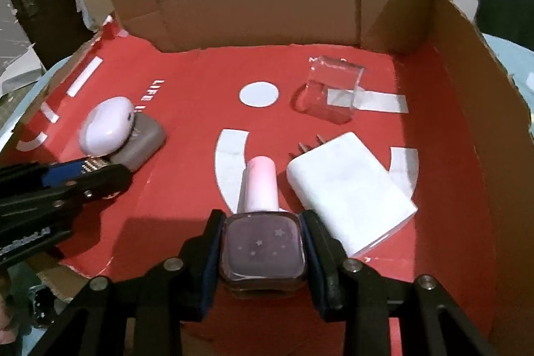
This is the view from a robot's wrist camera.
1. Which direction would be a mistaken instruction for sliding from the white charger over to the purple nail polish bottle at <262, 249> in this image, right or left?
right
2. Pick the item nearer the photo's left edge: the white charger or the pink cap at <261, 182>?
the pink cap
3. The earbud case at <107, 130> sits toward which compass direction, east or west, if this photo was taken with the camera level and looking south?
east
